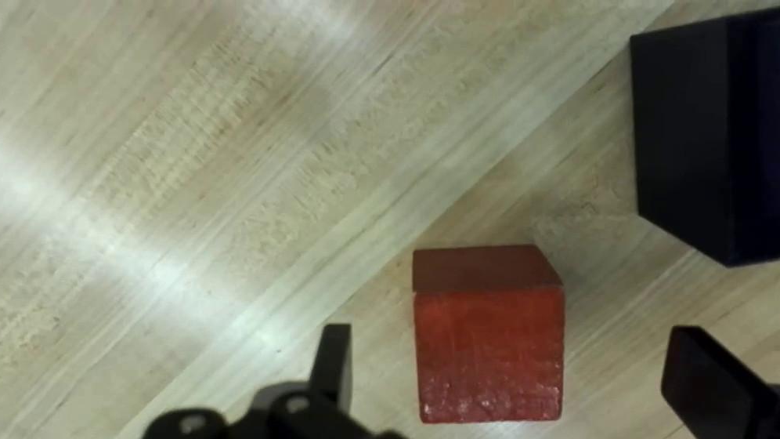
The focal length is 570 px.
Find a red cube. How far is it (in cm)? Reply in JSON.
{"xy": [489, 357], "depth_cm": 19.2}
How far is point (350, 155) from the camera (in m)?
0.224
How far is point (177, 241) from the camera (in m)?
0.238
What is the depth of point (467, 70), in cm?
21.2
